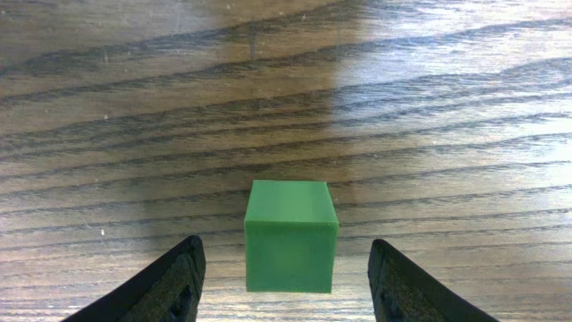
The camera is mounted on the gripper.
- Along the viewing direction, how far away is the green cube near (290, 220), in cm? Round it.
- I'd estimate 8 centimetres.
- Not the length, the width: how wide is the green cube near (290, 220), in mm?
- That'd be about 25 millimetres.
